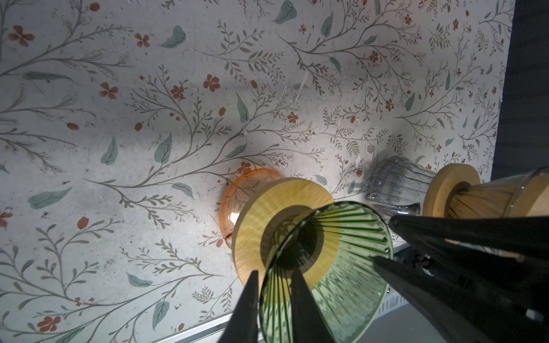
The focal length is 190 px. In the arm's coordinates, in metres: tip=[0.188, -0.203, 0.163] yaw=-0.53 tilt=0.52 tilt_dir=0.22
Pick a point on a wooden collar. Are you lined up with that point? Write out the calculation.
Wooden collar: at (267, 208)
Where the gripper would land: (244, 235)
Error right in the picture ≈ 0.019 m
Error up in the picture ≈ 0.018 m
Picture right, in the arm's axes = (cos(yaw), sin(yaw)) = (cos(-0.53), sin(-0.53)) = (0.863, -0.506)
Picture up, in the arm's axes = (-sin(yaw), cos(yaw)) = (0.506, 0.863)
Move = error right × picture right + error up × picture up = 0.019 × (0.863, -0.506) + 0.018 × (0.506, 0.863) = (0.026, 0.006) m
Goal = tip + move = (0.188, -0.203) + (0.026, 0.006) = (0.214, -0.197) m
Length of the move = √(0.026² + 0.006²) = 0.027 m
Lined up (within 0.02 m)? 0.027 ≥ 0.02, so no
